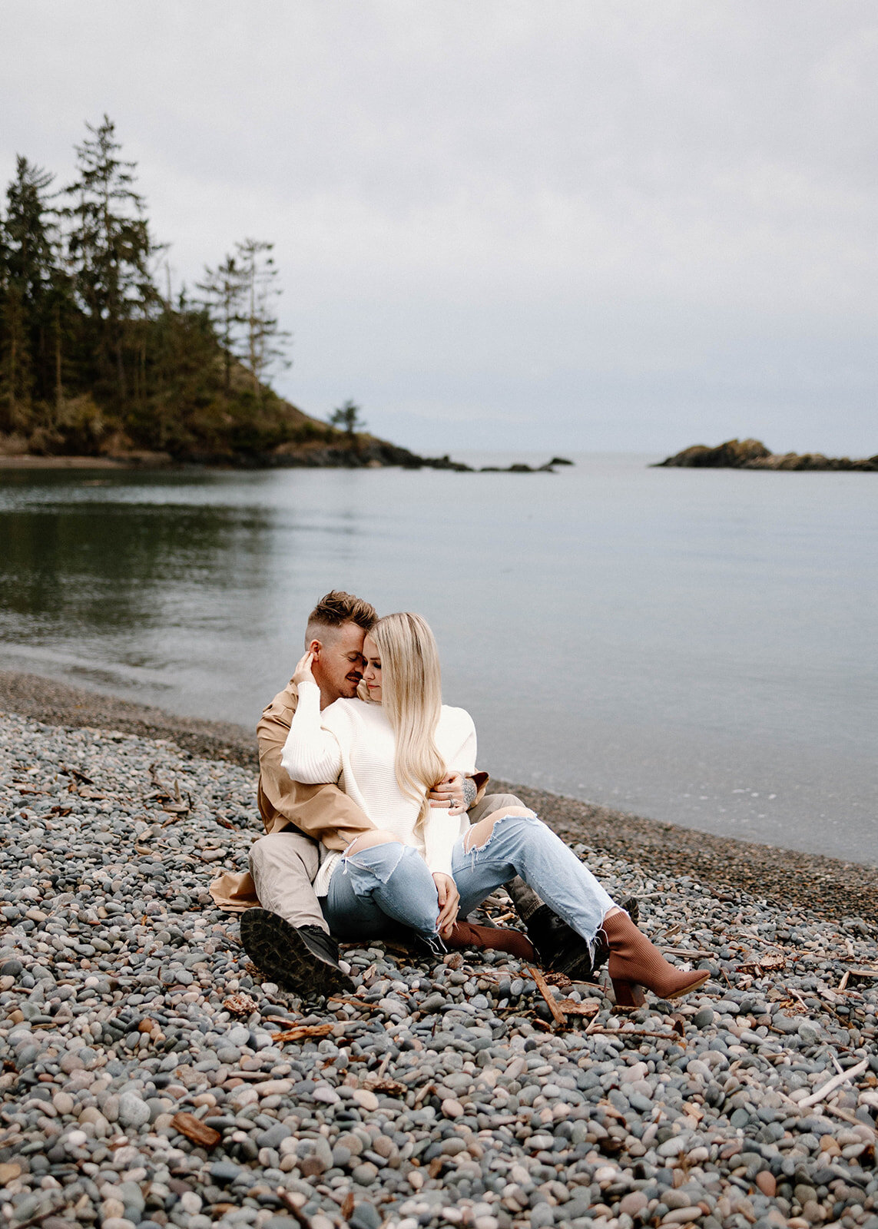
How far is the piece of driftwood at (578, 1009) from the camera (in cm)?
389.5
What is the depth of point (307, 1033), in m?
3.561
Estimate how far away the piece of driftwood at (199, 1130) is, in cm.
289.5
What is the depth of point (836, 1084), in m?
3.391
